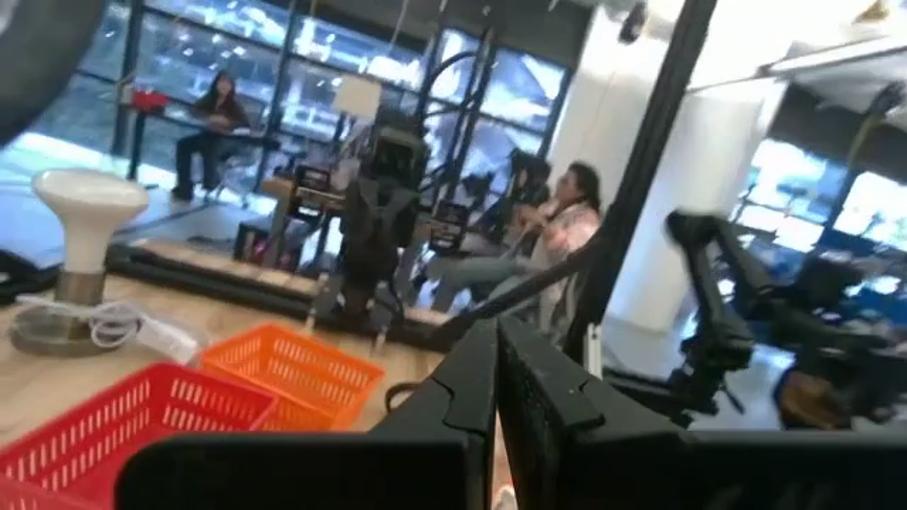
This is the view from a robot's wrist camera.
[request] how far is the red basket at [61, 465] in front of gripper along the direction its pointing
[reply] 14.4 cm ahead.
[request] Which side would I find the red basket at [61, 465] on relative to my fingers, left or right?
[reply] Going by the photo, left.
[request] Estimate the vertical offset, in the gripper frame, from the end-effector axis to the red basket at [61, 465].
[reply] The gripper should go 18.0 cm down.
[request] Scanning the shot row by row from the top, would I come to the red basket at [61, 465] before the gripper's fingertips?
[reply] No.
